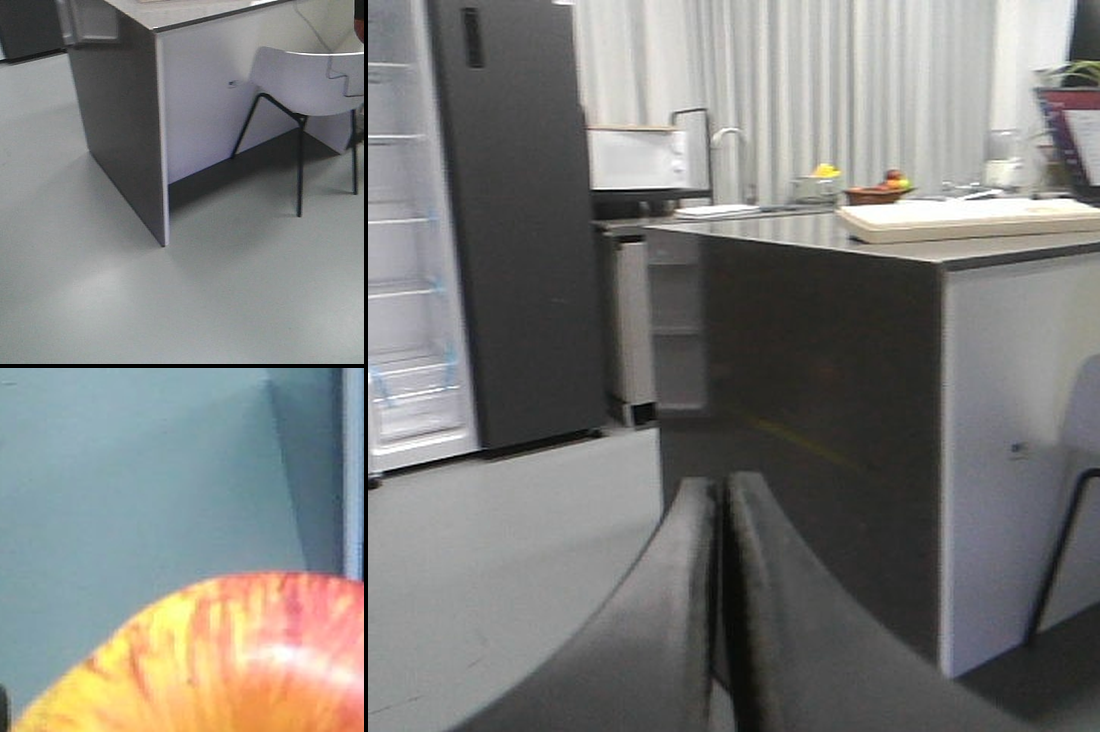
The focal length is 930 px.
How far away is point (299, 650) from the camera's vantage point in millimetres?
102

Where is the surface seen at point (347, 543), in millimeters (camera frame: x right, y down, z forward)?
(204, -8, 1131)

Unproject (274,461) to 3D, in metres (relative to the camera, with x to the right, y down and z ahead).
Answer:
(0.177, -0.172, 1.771)

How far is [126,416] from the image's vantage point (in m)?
1.906

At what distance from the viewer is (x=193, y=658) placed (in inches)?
4.09

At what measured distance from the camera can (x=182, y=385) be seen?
1.941 metres

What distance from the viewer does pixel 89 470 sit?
71.74 inches

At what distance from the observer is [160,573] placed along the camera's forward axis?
64.65 inches

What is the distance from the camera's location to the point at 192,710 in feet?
0.330

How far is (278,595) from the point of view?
108 millimetres

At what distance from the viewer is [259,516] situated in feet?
5.534

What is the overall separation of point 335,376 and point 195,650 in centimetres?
87.6

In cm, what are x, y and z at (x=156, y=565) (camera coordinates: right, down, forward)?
(-4.4, 2.8, 165.2)

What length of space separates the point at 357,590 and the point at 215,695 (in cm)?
2.2

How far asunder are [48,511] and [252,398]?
1.551 feet
